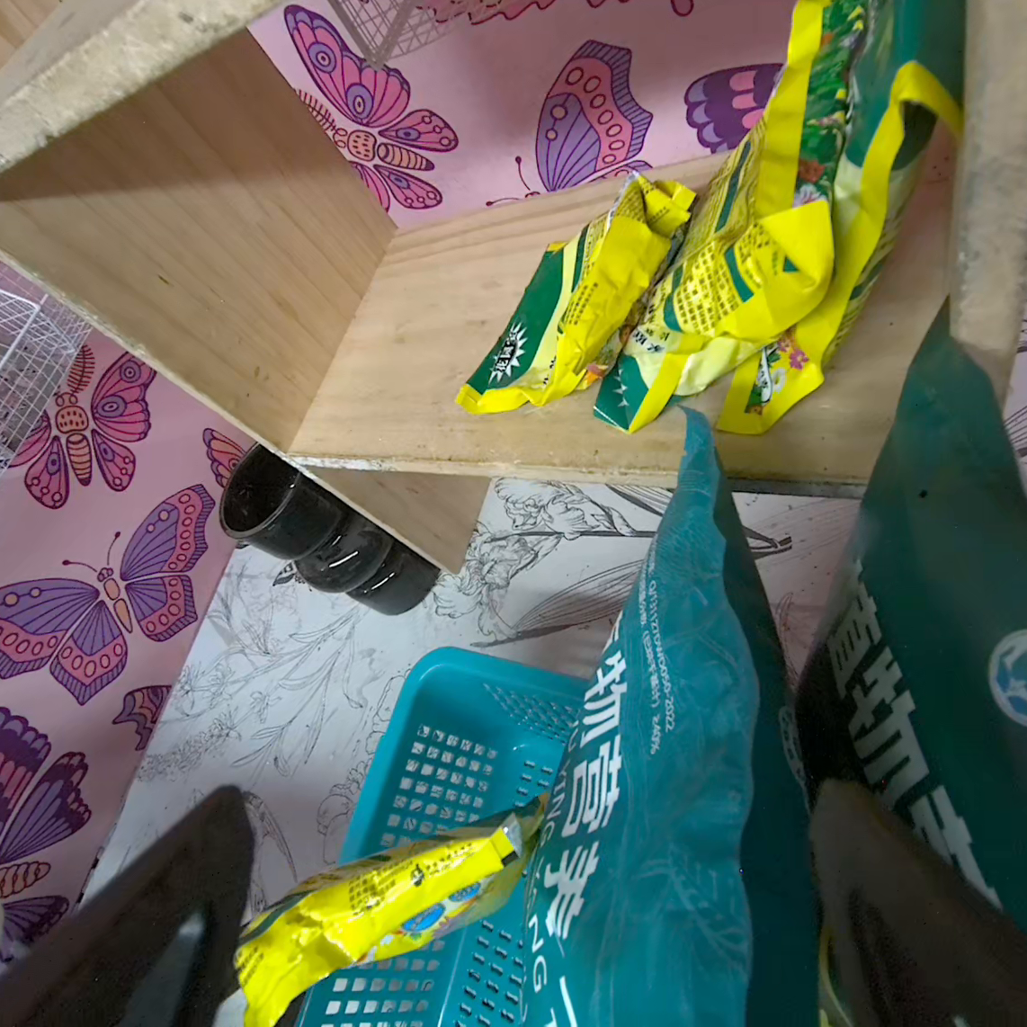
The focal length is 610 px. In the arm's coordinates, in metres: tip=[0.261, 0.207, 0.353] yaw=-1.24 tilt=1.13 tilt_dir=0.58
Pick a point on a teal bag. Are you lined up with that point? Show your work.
Teal bag: at (668, 871)
Where the gripper would land if lowered vertically: (673, 860)
Error right in the image ≈ -0.002 m
Error up in the image ≈ -0.002 m
Image right, in the arm's axes = (cos(yaw), sin(yaw)) = (cos(-1.24), sin(-1.24)) = (0.325, -0.946)
Image up, in the arm's axes = (-sin(yaw), cos(yaw)) = (0.946, 0.325)
Move = error right × image right + error up × image up = -0.002 × (0.325, -0.946) + (-0.002) × (0.946, 0.325) = (-0.003, 0.001) m
Target = tip + move = (0.261, 0.207) + (-0.003, 0.001) = (0.258, 0.208) m
Distance to move = √((-0.003)² + 0.001²) = 0.003 m
Lined up (within 0.02 m)? 0.003 < 0.02, so yes
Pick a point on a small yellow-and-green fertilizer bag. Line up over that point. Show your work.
Small yellow-and-green fertilizer bag: at (745, 279)
Where the gripper would land if lowered vertically: (673, 860)
Error right in the image ≈ 0.049 m
Error up in the image ≈ 0.140 m
Image right, in the arm's axes = (cos(yaw), sin(yaw)) = (cos(-1.24), sin(-1.24)) = (0.325, -0.946)
Image up, in the arm's axes = (-sin(yaw), cos(yaw)) = (0.946, 0.325)
Move = error right × image right + error up × image up = 0.049 × (0.325, -0.946) + 0.140 × (0.946, 0.325) = (0.148, -0.001) m
Target = tip + move = (0.261, 0.207) + (0.148, -0.001) = (0.409, 0.206) m
Distance to move = √(0.148² + (-0.001)²) = 0.148 m
Lined up before the move (within 0.02 m)? 0.148 ≥ 0.02, so no
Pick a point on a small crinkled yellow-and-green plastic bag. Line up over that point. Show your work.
Small crinkled yellow-and-green plastic bag: at (560, 343)
Where the gripper would land if lowered vertically: (673, 860)
Error right in the image ≈ -0.028 m
Error up in the image ≈ 0.179 m
Image right, in the arm's axes = (cos(yaw), sin(yaw)) = (cos(-1.24), sin(-1.24)) = (0.325, -0.946)
Image up, in the arm's axes = (-sin(yaw), cos(yaw)) = (0.946, 0.325)
Move = error right × image right + error up × image up = -0.028 × (0.325, -0.946) + 0.179 × (0.946, 0.325) = (0.160, 0.085) m
Target = tip + move = (0.261, 0.207) + (0.160, 0.085) = (0.421, 0.292) m
Distance to move = √(0.160² + 0.085²) = 0.181 m
Lined up before the move (within 0.02 m)? 0.181 ≥ 0.02, so no
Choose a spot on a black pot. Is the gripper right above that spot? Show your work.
Black pot: at (284, 515)
Where the gripper would land if lowered vertically: (673, 860)
Error right in the image ≈ -0.301 m
Error up in the image ≈ 0.221 m
Image right, in the arm's axes = (cos(yaw), sin(yaw)) = (cos(-1.24), sin(-1.24)) = (0.325, -0.946)
Image up, in the arm's axes = (-sin(yaw), cos(yaw)) = (0.946, 0.325)
Move = error right × image right + error up × image up = -0.301 × (0.325, -0.946) + 0.221 × (0.946, 0.325) = (0.111, 0.357) m
Target = tip + move = (0.261, 0.207) + (0.111, 0.357) = (0.372, 0.564) m
Distance to move = √(0.111² + 0.357²) = 0.374 m
Lined up (within 0.02 m)? 0.374 ≥ 0.02, so no
